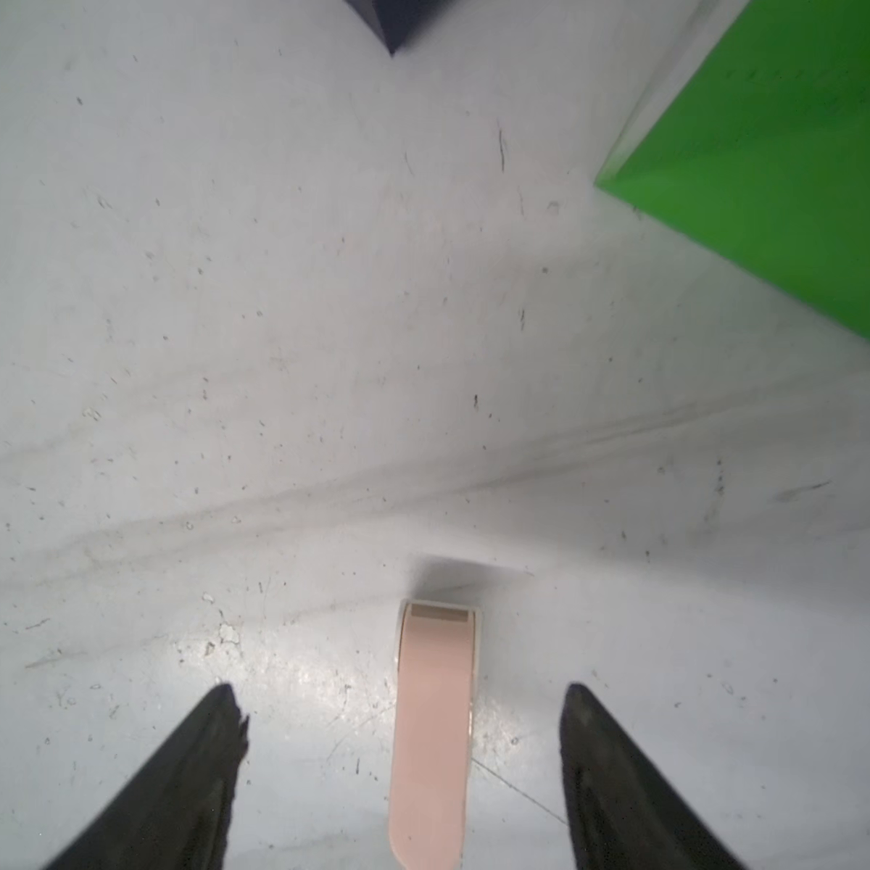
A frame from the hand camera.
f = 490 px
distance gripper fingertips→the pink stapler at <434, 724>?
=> 6.2 cm.
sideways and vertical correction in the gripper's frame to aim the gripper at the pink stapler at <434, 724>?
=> 1.0 cm right, 5.2 cm down.
